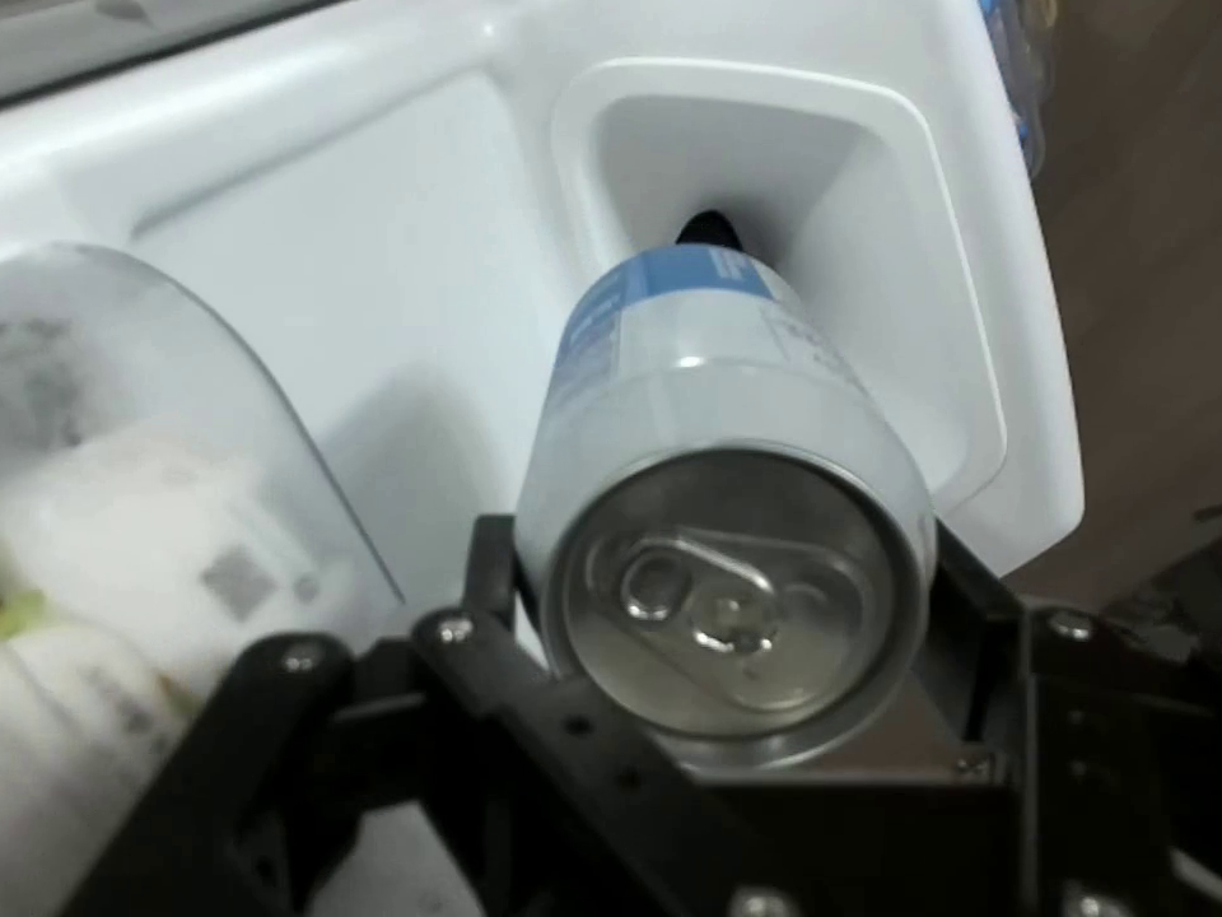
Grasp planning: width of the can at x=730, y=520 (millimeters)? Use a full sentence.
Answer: The physical width of the can at x=730, y=520 comes out to 65 millimeters.
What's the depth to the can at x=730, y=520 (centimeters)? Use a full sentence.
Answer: From the lens, the can at x=730, y=520 is about 14.3 centimeters away.
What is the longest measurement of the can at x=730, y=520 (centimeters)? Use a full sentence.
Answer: End to end, the can at x=730, y=520 spans about 9.4 centimeters.
